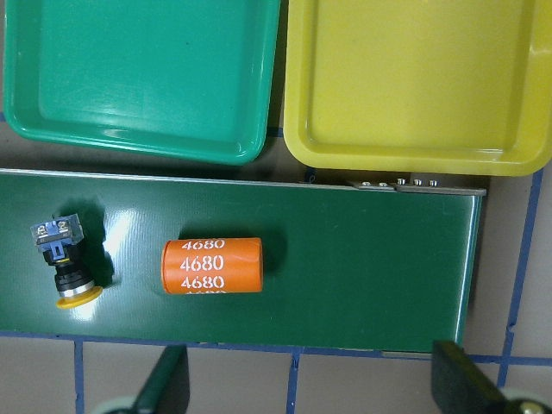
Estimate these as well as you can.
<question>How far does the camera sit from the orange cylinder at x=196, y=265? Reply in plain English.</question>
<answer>The depth at the orange cylinder at x=196, y=265 is 328mm.</answer>
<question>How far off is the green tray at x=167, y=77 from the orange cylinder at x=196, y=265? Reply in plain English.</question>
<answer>The distance separating the orange cylinder at x=196, y=265 and the green tray at x=167, y=77 is roughly 195mm.</answer>
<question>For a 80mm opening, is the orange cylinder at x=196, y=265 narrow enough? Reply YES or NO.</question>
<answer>YES</answer>
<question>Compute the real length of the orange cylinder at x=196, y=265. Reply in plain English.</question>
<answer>From one end to the other, the orange cylinder at x=196, y=265 is roughly 82mm.</answer>
